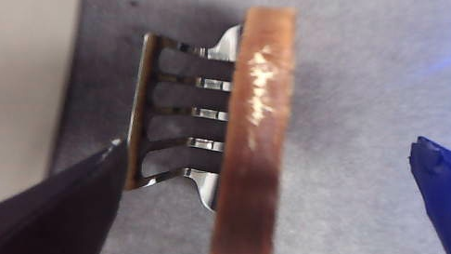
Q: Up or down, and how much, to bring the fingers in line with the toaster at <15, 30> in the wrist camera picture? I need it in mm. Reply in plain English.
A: Seen from the wrist camera, the toaster at <15, 30> sits off the gripper axis vertically, at 15 mm up.
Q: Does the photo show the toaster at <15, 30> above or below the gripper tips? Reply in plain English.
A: In the photo, the toaster at <15, 30> is above the gripper tips.
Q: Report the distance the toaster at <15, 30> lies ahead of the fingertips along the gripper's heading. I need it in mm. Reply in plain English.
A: In the pointing direction, the distance still to close between the jaws and the toaster at <15, 30> is 90 mm.
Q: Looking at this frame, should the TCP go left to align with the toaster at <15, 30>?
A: yep
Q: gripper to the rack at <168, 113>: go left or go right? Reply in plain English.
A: For alignment with the rack at <168, 113>, the direction of travel is left.
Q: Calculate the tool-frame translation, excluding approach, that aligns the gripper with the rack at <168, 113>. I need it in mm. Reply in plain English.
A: Aligning the claw with the rack at <168, 113> in the gripper's frame takes 68 mm left and 54 mm down.
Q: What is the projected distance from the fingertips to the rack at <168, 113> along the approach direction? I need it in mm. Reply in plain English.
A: The along-axis distance from the fingertips to the rack at <168, 113> works out to 133 mm.
